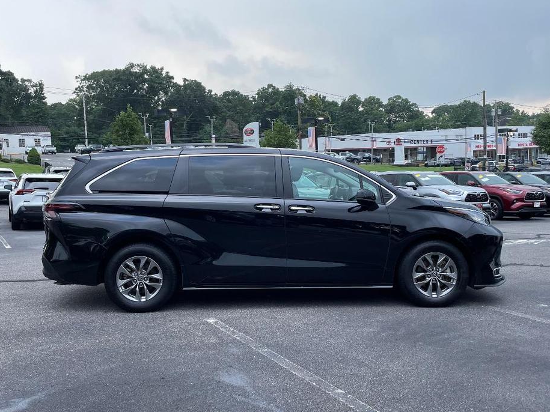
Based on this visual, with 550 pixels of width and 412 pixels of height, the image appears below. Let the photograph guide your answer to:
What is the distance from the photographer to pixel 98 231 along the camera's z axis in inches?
240

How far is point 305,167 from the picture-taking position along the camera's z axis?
6.48 m

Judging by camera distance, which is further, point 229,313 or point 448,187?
point 448,187

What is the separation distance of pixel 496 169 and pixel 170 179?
5096cm

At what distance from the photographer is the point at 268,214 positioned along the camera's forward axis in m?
6.20

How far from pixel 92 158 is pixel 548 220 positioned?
52.1 ft

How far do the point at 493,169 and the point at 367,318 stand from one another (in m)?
51.2

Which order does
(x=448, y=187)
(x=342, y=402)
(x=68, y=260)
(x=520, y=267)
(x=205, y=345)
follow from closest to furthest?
1. (x=342, y=402)
2. (x=205, y=345)
3. (x=68, y=260)
4. (x=520, y=267)
5. (x=448, y=187)

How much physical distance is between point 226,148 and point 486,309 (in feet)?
11.5

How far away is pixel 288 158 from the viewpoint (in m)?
6.45

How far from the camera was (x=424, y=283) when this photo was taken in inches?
252

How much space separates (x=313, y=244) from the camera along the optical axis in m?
6.24

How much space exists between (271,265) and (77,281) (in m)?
2.15

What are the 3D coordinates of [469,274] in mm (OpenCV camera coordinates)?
(2244, 795, 6484)

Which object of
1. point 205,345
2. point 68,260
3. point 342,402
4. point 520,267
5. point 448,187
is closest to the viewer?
point 342,402

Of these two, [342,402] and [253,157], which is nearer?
[342,402]

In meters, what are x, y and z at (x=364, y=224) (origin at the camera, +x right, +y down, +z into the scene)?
(1.00, 0.21, 6.29)

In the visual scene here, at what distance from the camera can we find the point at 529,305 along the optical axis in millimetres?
6528

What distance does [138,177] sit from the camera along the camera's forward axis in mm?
6350

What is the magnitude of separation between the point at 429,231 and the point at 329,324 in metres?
1.62

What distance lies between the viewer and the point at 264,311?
6.28 meters

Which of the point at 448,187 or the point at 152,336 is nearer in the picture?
the point at 152,336

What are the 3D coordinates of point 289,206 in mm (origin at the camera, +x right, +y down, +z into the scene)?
(160, 10, 6227)
